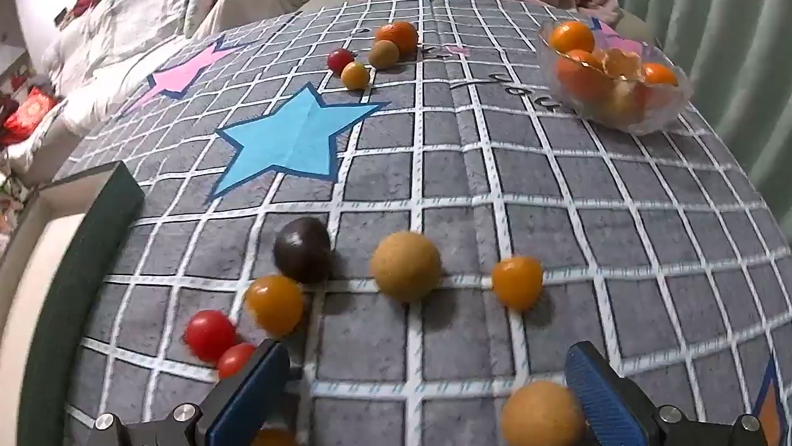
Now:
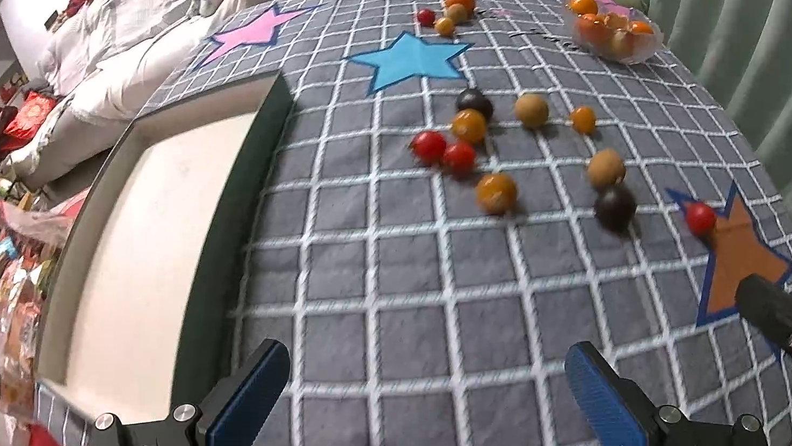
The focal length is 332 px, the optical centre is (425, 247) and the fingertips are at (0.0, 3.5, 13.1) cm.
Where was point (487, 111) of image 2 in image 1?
[317, 271]
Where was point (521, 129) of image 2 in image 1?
[384, 302]
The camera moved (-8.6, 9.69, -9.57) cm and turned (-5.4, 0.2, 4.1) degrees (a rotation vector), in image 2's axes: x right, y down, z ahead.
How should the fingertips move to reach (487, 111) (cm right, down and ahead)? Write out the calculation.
Match in image 1: (317, 271)
Lens distortion: small
Corrected for the turn = (317, 271) rotated by (5.4, -0.2, -4.1) degrees = (317, 247)
Disparity in x = 317 - 487 = -170 px
Pixels from centre = 317 - 425 = -108 px
Depth = (focal length × move right - pixels from centre × move ahead) / disparity = (332 × (-8.6) - (-108) × (-9.57)) / (-170) = (-2855.2 - 1033.56) / (-170) = -3888.76 / (-170) = 22.9 cm
Right of the camera ≈ 4.6 cm
Down from the camera ≈ -10.1 cm
Offset = (right, down, depth) - fingertips = (4.6, -10.1, 22.9) - (0.0, 3.5, 13.1) = (4.6, -13.6, 9.8) cm
Between the fingers? no
